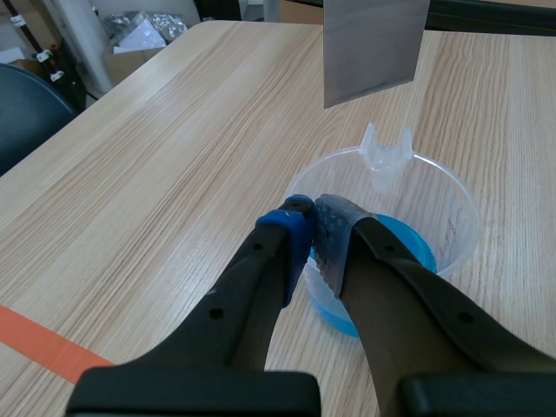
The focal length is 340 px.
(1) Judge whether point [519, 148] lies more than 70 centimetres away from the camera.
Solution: no
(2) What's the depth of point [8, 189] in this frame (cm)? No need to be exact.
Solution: Looks like 35 centimetres.
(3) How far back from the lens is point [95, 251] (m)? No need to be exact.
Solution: The camera is 0.28 metres from point [95, 251].
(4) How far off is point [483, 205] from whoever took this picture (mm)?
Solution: Estimated at 270 millimetres.
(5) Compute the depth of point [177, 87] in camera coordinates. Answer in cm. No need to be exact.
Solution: It's 45 centimetres away.
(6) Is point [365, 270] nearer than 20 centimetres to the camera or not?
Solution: yes
